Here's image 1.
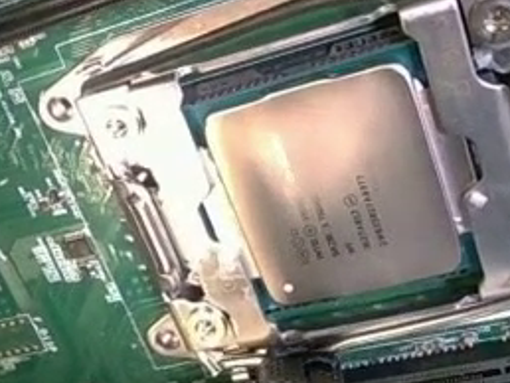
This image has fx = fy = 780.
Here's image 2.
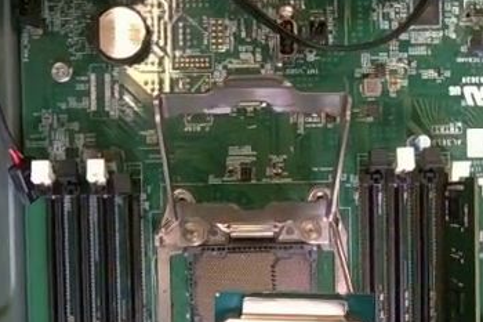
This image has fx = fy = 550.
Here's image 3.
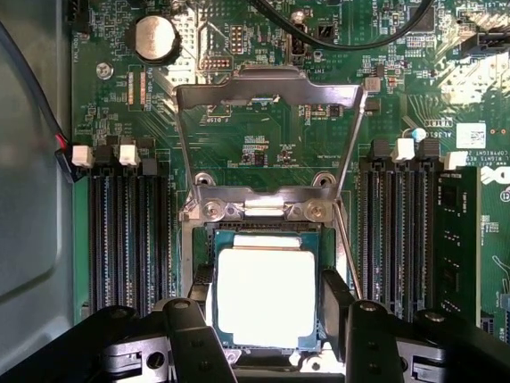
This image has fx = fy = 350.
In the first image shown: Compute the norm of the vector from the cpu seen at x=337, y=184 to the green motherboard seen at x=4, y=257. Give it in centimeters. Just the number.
7.7

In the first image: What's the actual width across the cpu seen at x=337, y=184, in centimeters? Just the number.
3.7

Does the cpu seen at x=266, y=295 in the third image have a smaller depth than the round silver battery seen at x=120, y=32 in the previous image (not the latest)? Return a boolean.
True

